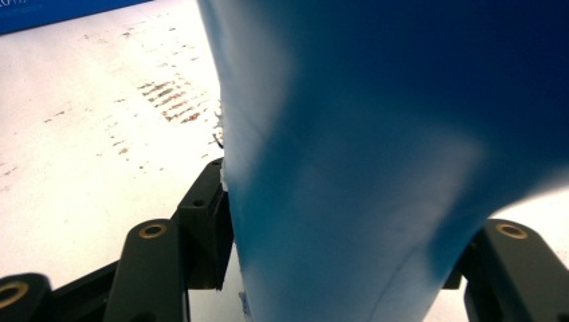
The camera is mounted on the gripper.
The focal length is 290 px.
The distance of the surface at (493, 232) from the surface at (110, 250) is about 16.5 cm.
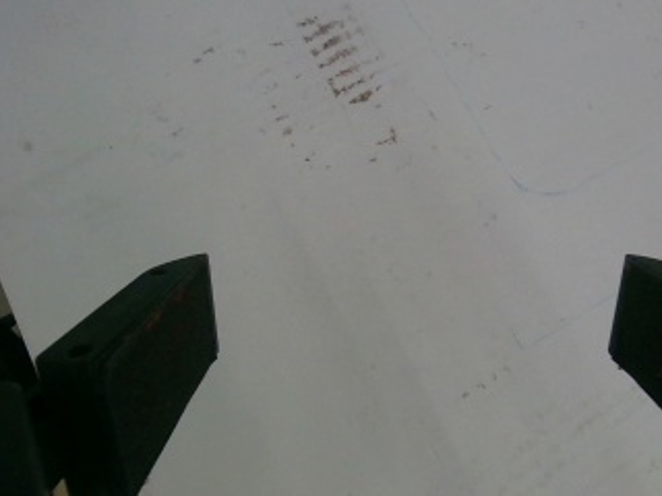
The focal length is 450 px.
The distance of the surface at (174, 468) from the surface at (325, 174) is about 18.8 cm.
